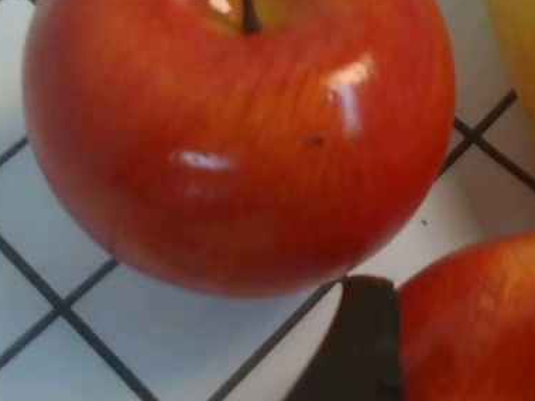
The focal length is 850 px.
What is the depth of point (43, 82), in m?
0.14
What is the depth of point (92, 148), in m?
0.14
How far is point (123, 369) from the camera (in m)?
0.19
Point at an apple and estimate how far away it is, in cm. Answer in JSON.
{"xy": [239, 67], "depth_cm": 13.6}
